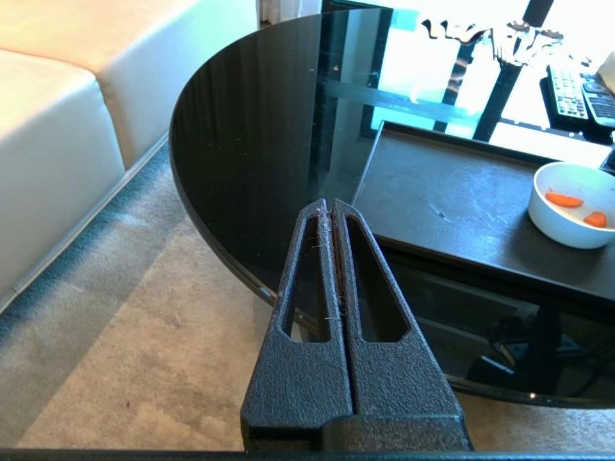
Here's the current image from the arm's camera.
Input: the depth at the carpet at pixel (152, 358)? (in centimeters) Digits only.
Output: 83.3
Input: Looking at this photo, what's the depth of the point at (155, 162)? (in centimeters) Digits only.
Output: 123.6
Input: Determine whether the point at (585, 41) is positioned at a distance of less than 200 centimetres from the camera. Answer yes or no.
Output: yes
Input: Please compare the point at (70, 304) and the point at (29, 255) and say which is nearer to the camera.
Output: point at (29, 255)
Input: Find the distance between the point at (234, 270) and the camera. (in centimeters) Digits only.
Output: 45.9
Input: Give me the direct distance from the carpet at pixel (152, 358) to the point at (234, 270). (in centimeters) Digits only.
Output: 49.2
